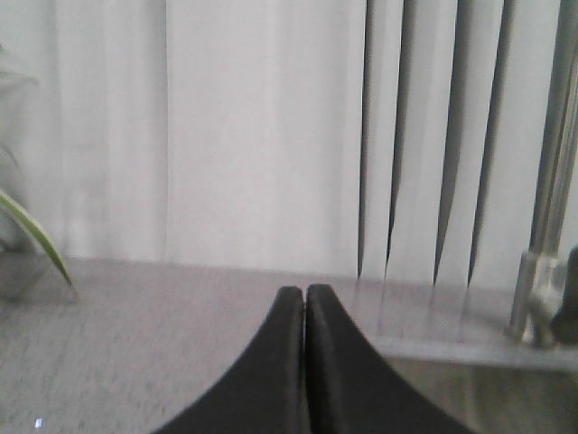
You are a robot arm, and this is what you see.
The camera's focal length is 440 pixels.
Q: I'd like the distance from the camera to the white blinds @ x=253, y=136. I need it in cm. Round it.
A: 59
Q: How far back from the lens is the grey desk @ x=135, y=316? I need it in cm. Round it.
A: 46
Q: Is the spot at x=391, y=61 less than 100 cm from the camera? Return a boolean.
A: true
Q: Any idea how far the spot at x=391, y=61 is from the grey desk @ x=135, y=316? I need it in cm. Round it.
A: 43
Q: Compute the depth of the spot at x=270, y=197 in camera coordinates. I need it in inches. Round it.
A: 24
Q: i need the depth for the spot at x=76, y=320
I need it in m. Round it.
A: 0.45
